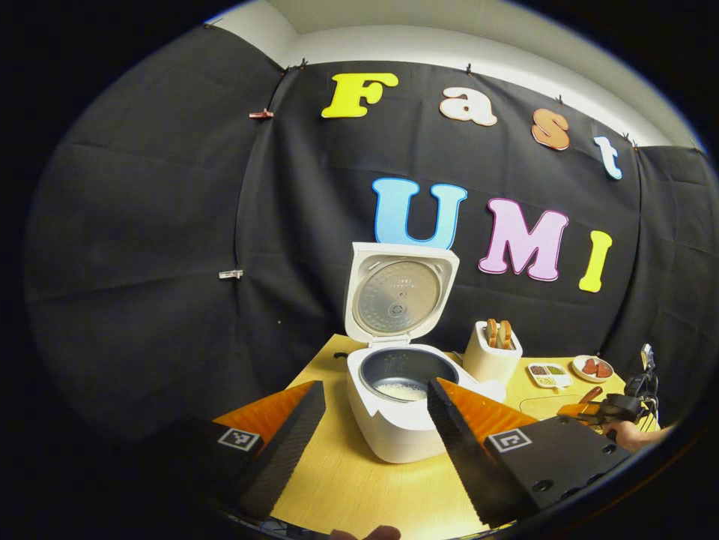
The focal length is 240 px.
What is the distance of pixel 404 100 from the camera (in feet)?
2.25

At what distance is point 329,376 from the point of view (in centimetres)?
62.6

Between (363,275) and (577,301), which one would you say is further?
(577,301)

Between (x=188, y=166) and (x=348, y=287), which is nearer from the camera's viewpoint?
(x=348, y=287)

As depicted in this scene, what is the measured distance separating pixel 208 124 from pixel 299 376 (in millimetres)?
956

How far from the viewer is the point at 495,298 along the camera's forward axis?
778 mm

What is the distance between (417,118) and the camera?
27.50 inches

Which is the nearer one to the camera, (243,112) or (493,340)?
(493,340)

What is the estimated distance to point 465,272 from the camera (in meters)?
0.79

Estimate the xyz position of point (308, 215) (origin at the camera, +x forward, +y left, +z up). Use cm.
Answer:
(82.2, 18.4, 22.0)

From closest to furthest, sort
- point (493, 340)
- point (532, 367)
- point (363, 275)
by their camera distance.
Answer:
point (363, 275)
point (493, 340)
point (532, 367)

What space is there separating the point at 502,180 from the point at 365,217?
0.53 meters

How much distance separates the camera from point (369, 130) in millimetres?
734

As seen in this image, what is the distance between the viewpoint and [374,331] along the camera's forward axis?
1.725 ft

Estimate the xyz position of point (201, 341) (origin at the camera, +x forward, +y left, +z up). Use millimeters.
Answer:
(697, 581, -288)

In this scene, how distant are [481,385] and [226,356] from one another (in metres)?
0.92

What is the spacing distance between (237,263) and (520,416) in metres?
0.97

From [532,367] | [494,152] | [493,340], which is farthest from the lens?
[494,152]

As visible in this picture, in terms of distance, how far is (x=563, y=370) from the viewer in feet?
1.74

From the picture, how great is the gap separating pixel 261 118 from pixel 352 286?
2.917 feet

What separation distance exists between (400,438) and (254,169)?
101.4 cm

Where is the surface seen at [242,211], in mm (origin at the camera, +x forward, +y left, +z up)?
(818, 452, 253)

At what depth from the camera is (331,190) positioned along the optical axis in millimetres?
804
